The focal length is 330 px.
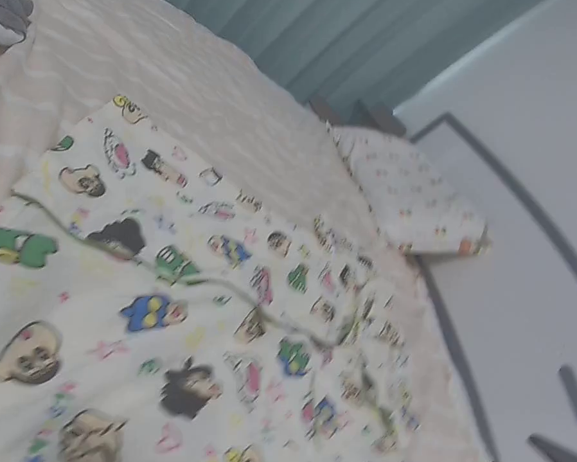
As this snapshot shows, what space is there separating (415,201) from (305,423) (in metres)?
0.88

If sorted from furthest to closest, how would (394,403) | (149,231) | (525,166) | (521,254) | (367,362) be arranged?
(525,166)
(521,254)
(367,362)
(394,403)
(149,231)

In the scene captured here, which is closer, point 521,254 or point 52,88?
point 52,88

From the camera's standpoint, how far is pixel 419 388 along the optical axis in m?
0.57

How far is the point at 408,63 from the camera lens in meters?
1.63

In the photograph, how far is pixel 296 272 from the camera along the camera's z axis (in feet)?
1.49

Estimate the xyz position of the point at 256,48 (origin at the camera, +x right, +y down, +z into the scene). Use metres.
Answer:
(-0.126, -0.835, 1.479)

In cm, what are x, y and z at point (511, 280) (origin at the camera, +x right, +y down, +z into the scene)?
(66.0, 11.2, 89.7)

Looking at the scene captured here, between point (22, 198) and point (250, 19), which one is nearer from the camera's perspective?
point (22, 198)

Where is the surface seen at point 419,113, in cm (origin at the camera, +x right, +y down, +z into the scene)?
(63.4, -58.5, 160.6)

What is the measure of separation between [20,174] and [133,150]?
14.4cm

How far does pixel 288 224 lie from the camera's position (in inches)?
20.37

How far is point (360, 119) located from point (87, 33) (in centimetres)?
142.9

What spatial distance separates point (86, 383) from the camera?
0.565ft

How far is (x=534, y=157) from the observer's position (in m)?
1.06

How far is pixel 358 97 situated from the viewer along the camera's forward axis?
176.6 cm

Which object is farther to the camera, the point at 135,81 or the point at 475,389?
the point at 475,389

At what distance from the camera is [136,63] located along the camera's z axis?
538 millimetres

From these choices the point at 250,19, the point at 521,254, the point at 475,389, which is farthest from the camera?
the point at 250,19

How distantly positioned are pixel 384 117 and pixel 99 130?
152.5 centimetres

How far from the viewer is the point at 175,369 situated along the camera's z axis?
22.8 centimetres

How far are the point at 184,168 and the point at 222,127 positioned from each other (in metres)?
0.21

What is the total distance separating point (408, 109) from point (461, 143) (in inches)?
18.00
